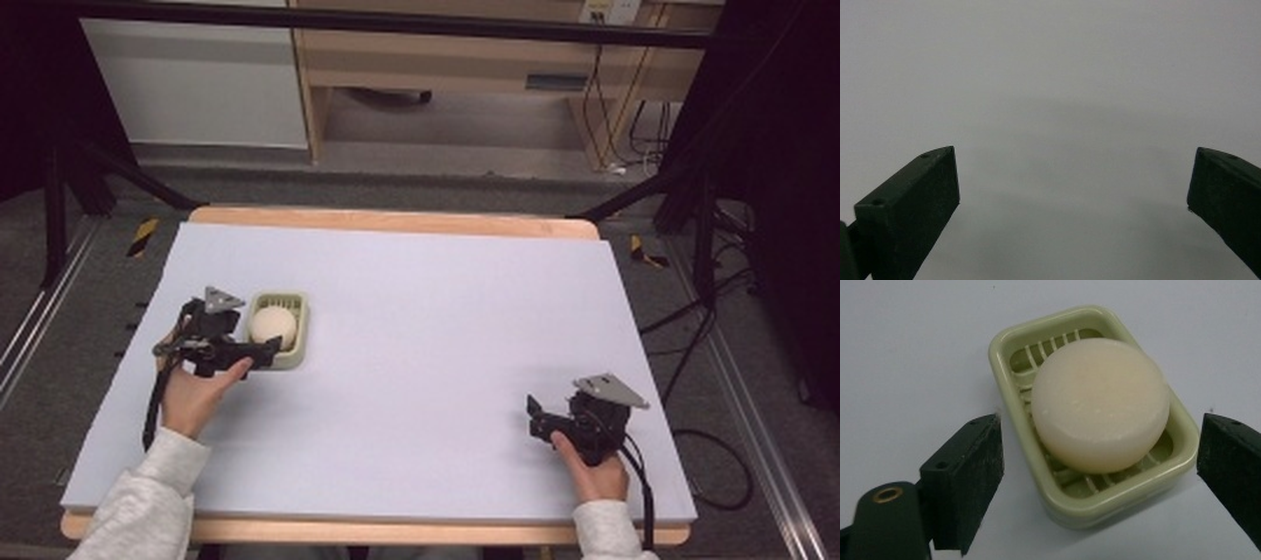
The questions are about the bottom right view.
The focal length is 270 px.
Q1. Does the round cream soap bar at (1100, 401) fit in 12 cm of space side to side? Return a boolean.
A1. True

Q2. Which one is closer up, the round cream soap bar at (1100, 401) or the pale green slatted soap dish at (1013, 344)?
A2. The round cream soap bar, it seems.

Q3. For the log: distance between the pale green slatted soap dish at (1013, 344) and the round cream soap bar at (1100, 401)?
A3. Best guess: 0.077 m.

